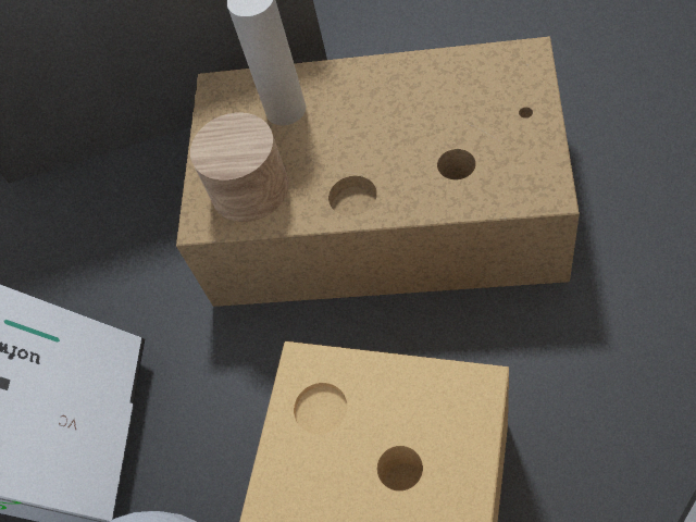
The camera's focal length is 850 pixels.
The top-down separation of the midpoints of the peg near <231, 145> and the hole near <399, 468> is 14.1 centimetres.
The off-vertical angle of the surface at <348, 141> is 90°.
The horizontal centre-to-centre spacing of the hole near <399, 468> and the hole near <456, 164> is 13.3 centimetres.
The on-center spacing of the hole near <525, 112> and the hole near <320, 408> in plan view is 15.7 centimetres.
